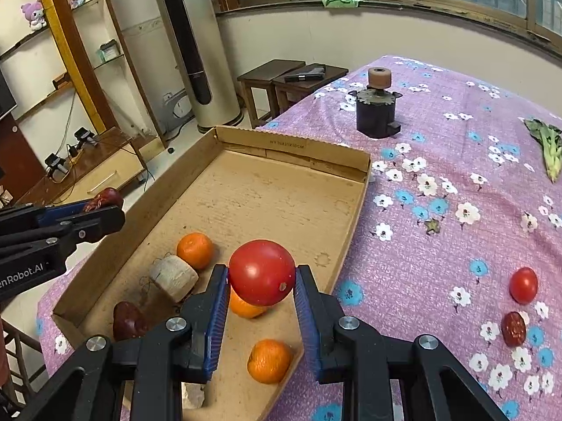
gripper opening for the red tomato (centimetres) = 3.0
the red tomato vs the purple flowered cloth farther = purple flowered cloth
